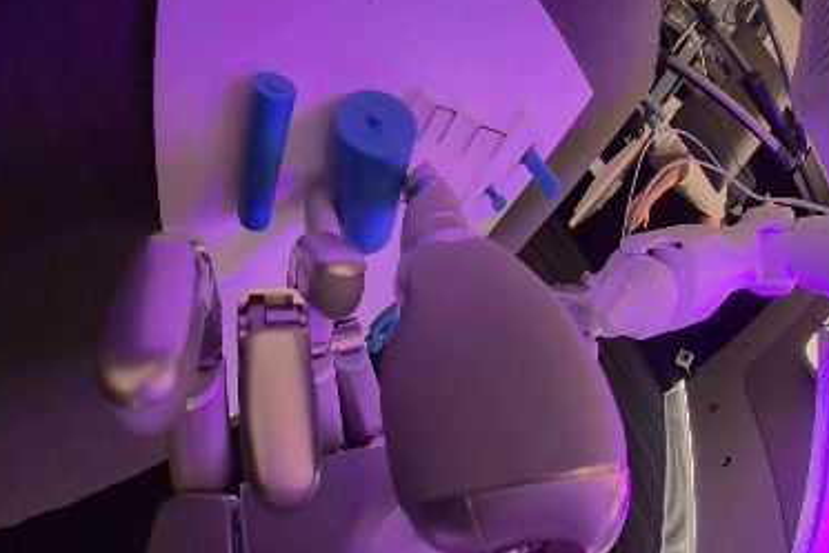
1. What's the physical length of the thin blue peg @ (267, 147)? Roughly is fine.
~5 cm.
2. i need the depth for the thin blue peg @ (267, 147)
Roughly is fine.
~9 cm.
